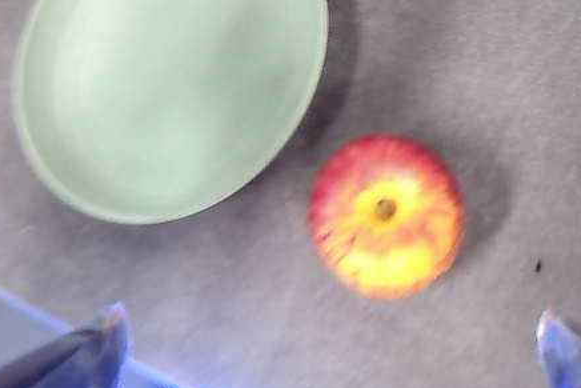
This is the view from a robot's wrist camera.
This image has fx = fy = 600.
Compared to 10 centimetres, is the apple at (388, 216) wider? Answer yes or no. No
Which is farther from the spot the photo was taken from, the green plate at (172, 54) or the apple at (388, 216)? The green plate
